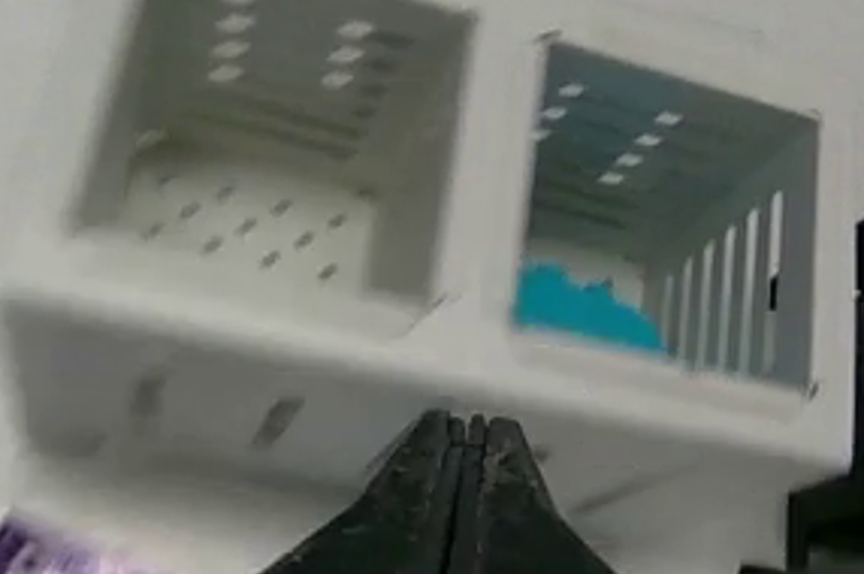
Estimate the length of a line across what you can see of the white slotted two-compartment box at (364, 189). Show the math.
Actual size ~ 18.6 cm
Edges: (34, 149), (849, 248)
Size in pixels = sqrt((849 - 34)**2 + (248 - 149)**2) = 821 px
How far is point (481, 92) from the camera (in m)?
0.27
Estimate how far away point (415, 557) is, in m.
0.10
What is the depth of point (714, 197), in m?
0.34
